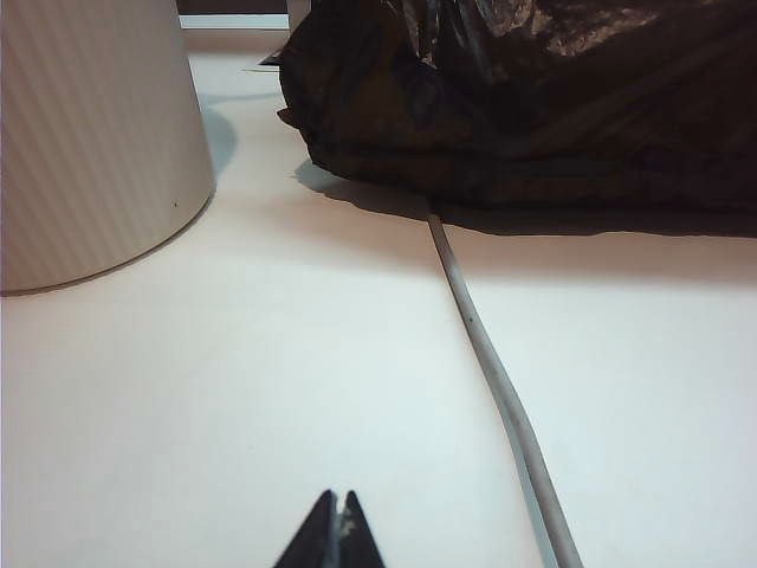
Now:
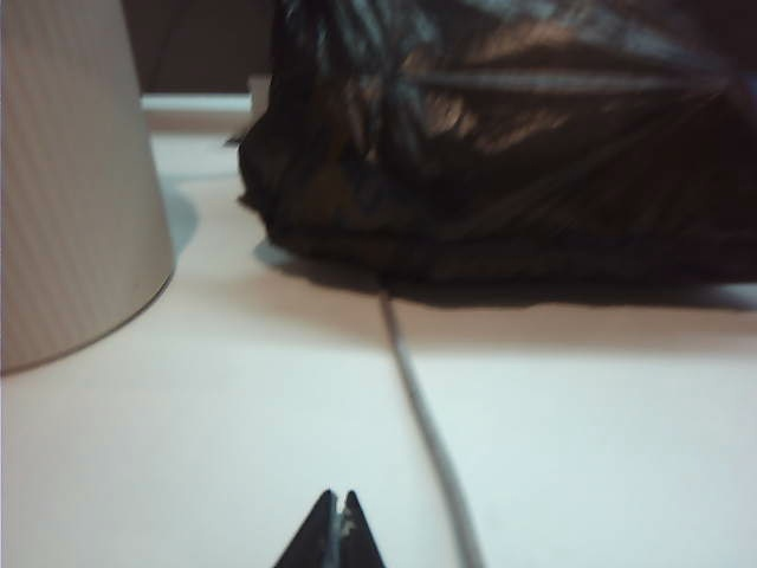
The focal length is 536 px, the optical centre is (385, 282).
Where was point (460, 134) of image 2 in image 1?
[531, 32]
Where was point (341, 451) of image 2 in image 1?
[390, 378]
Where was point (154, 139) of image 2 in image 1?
[192, 59]
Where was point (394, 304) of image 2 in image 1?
[445, 229]
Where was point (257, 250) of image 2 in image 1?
[299, 173]
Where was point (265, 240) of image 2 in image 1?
[308, 163]
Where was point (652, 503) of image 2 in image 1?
[732, 445]
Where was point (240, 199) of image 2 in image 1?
[280, 113]
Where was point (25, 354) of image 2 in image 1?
[66, 271]
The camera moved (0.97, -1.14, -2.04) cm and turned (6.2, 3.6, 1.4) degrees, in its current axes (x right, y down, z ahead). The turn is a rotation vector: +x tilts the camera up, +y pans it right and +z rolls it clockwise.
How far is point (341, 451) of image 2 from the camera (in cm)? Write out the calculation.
In image 1: (390, 378)
Lens distortion: small
Corrected for the turn = (390, 378) rotated by (-6.2, -3.6, -1.4) degrees = (359, 440)
Shift in x = 359 - 341 = 18 px
Pixels from centre = 359 - 385 = -26 px
Depth = (focal length * move right - pixels from centre * move ahead) / shift = (536 * 0.97 - (-26) * (-2.04)) / 18 = (519.92 - 53.04) / 18 = 466.88 / 18 = 25.9 cm
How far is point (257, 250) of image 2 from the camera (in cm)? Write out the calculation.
In image 1: (299, 173)
Lens distortion: small
Corrected for the turn = (299, 173) rotated by (-6.2, -3.6, -1.4) degrees = (264, 234)
Shift in y = 234 - 250 = -16 px
Pixels from centre = 234 - 282 = -48 px
Depth = (focal length * move down - pixels from centre * move ahead) / shift = (536 * (-1.14) - (-48) * (-2.04)) / (-16) = (-611.04 - 97.92) / (-16) = -708.96 / (-16) = 44.3 cm
